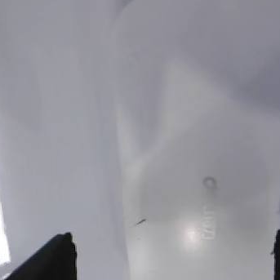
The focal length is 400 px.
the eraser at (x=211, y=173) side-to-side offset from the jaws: right 14 millimetres
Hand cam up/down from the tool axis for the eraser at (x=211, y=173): up
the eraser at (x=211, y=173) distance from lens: 136 millimetres
